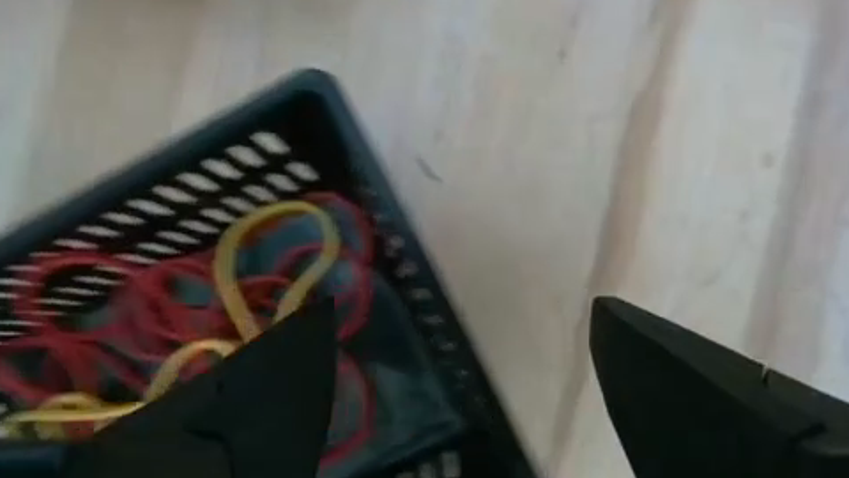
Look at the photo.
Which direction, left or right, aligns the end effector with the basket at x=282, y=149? left
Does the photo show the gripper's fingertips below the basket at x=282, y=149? yes
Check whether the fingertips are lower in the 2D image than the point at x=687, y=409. no
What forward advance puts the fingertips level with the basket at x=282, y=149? 44 millimetres
